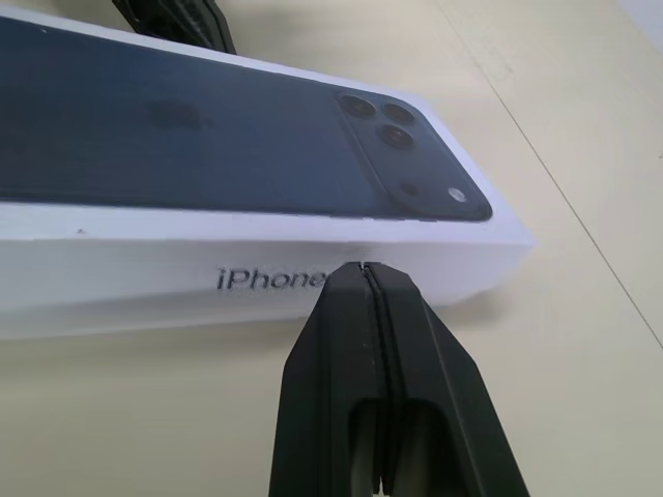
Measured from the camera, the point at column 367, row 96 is 6.4 inches away.
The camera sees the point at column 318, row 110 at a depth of 5.6 inches.
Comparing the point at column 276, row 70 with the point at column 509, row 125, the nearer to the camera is the point at column 276, row 70.
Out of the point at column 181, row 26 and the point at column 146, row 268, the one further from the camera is the point at column 181, row 26.
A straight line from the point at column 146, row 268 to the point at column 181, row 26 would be 5.6 inches long.
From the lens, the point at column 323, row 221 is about 4.1 inches away.
